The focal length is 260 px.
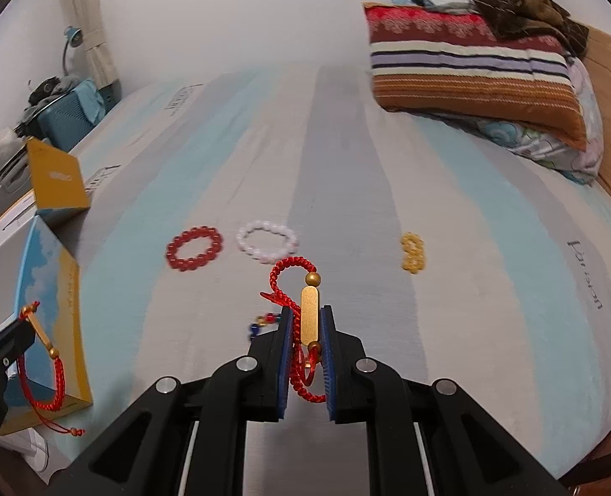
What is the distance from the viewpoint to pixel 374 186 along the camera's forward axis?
0.392 meters

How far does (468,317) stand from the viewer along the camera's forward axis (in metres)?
0.234

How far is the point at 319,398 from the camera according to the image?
10.5 cm

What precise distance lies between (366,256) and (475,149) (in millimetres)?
483

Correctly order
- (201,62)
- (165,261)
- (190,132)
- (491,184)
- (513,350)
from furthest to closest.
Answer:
1. (201,62)
2. (190,132)
3. (491,184)
4. (165,261)
5. (513,350)

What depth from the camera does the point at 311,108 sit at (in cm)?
65.0

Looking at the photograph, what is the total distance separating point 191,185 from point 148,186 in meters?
0.110

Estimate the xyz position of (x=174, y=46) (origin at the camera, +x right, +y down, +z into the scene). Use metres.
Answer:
(-0.613, -0.940, 0.823)

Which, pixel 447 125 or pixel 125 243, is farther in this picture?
pixel 447 125

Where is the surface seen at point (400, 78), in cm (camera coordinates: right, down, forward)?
(26.3, -47.6, 57.7)

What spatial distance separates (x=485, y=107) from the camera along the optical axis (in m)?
0.490

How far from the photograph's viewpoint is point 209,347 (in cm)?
23.0

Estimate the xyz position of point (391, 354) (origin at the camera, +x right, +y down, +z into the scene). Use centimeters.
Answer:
(8.1, 10.0, 22.0)

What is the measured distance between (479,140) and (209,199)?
2.266ft

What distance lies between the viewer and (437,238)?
12.25 inches

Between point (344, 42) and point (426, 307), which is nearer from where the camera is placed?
point (426, 307)

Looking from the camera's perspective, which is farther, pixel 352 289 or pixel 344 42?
pixel 344 42

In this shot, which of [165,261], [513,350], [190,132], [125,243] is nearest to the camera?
[513,350]

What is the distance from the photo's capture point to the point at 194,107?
0.738 metres

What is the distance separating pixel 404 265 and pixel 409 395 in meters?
0.232

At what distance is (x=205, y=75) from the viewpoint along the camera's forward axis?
37.30 inches

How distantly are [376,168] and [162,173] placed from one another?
0.423 m

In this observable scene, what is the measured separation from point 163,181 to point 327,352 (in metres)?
0.482
